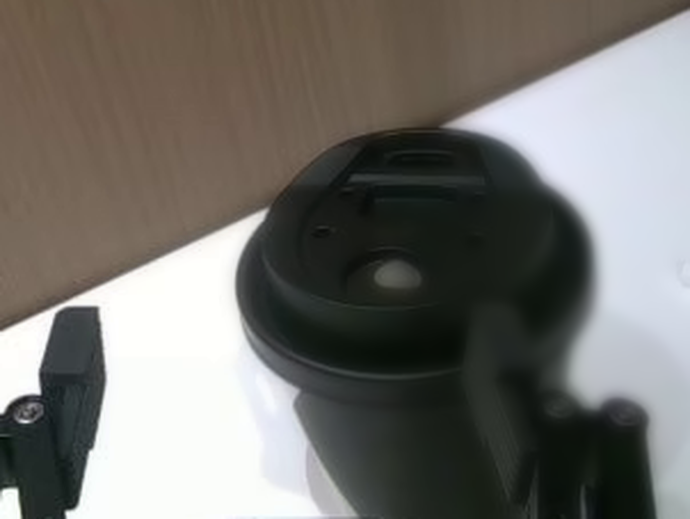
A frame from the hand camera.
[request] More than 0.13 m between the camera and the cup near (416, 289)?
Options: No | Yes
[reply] Yes
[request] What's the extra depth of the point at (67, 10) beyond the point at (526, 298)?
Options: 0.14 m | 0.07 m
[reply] 0.14 m
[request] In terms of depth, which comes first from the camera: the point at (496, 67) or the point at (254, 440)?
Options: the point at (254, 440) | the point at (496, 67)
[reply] the point at (254, 440)
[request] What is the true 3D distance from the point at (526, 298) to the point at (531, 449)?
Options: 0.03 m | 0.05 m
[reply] 0.05 m
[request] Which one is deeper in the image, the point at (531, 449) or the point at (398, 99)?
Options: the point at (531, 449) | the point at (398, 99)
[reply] the point at (398, 99)
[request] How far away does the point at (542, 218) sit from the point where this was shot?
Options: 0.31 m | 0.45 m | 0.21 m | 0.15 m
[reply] 0.21 m
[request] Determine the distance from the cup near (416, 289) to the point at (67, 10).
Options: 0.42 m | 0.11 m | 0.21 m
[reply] 0.21 m
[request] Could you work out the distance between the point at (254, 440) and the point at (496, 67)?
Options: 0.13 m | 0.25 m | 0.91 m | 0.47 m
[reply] 0.25 m
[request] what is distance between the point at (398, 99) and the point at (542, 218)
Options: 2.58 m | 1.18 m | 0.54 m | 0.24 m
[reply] 0.24 m
